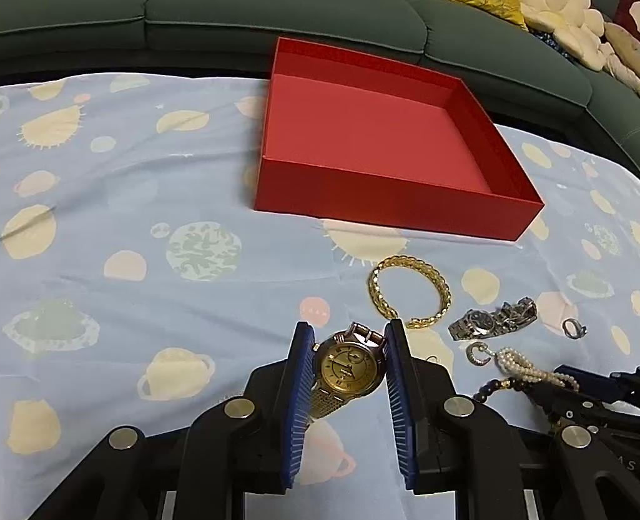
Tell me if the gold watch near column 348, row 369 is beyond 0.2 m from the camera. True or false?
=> False
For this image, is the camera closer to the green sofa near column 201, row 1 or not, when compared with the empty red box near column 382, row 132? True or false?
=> False
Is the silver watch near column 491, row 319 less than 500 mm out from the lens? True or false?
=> True
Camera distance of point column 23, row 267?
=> 20.5 cm
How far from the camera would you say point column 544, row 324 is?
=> 27.4 cm
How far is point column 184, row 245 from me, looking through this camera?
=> 25.1 cm
